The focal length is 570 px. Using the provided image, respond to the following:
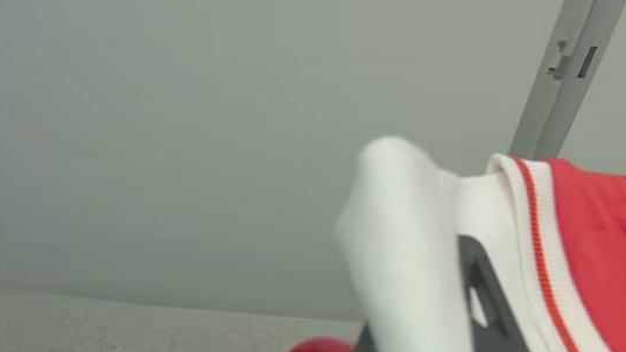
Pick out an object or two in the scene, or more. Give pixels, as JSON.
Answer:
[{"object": "white fabric", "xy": [413, 312]}]

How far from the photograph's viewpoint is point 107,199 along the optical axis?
58.8 centimetres

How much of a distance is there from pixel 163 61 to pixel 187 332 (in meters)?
0.28

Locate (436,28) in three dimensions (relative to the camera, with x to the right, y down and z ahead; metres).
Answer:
(0.110, -0.132, 0.507)

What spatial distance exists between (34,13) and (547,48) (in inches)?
17.17

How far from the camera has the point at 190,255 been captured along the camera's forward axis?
2.039 ft

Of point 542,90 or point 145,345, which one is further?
point 542,90

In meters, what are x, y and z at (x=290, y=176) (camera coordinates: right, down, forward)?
(-0.021, 0.001, 0.577)

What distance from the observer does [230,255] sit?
2.045ft

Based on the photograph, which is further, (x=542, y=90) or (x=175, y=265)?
(x=175, y=265)

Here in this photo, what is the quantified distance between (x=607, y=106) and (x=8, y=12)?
1.791 ft

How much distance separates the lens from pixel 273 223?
0.60m

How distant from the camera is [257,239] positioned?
0.61m

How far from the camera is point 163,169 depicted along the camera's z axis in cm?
57.2

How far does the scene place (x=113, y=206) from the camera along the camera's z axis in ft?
1.94

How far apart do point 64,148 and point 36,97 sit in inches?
1.97

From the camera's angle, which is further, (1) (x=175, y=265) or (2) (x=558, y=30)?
(1) (x=175, y=265)

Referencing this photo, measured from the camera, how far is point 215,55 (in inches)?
20.45
